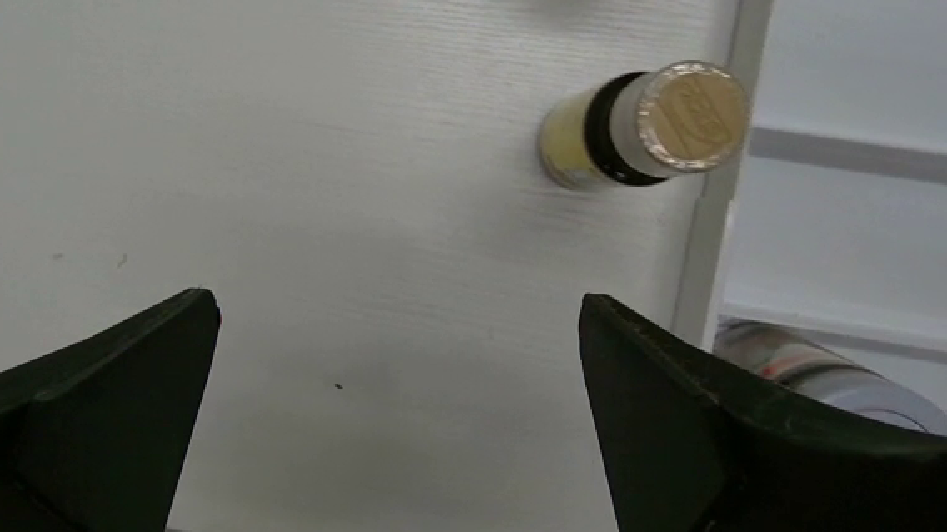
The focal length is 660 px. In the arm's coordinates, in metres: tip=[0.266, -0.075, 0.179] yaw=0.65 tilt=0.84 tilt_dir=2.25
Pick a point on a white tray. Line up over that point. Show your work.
White tray: at (827, 235)
Spot straight below the gripper: (420, 250)
Error right in the picture ~ 0.188 m
Error up in the picture ~ 0.008 m
Picture right, in the arm's axes = (cos(yaw), sin(yaw)) = (cos(0.65), sin(0.65)) = (0.796, 0.605)
Picture up, in the arm's axes = (-sin(yaw), cos(yaw)) = (-0.605, 0.796)
Move = error right * picture right + error up * picture up = 0.188 * (0.796, 0.605) + 0.008 * (-0.605, 0.796) = (0.145, 0.120) m
Goal = tip + move = (0.266, -0.075) + (0.145, 0.120) = (0.411, 0.045) m
Distance to move = sqrt(0.145**2 + 0.120**2) = 0.188 m
Lined up already (within 0.02 m)? 0.188 >= 0.02, so no
